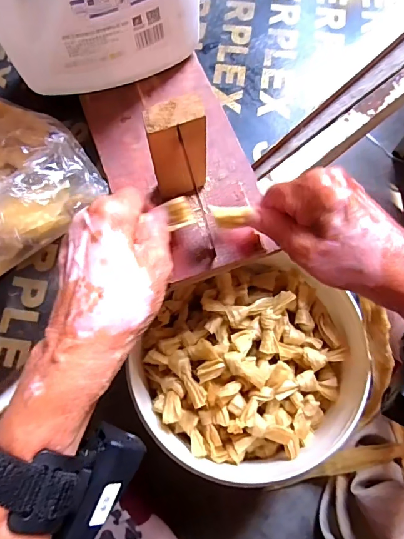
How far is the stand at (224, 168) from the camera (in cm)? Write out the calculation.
Edge pixels: (142, 81), (213, 274)
True size ≈ 15.5 cm
Size in the image = √((213 − 142)² + (274 − 81)²) = 206 px
Focal length ≈ 410 px
Depth = focal length × true size ÷ size in the image = 410 × 15.5 ÷ 206 = 30.8 cm
